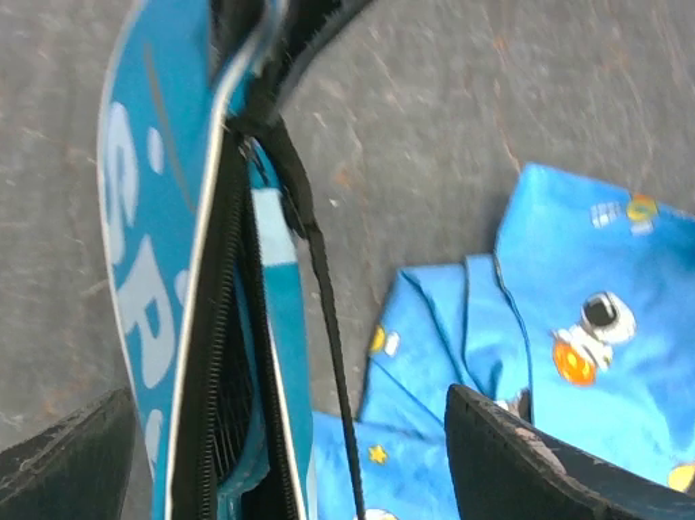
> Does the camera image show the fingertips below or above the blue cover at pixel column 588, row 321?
below
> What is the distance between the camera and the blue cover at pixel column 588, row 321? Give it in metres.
0.400
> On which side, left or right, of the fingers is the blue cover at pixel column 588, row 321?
right
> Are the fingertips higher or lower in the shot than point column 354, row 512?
higher
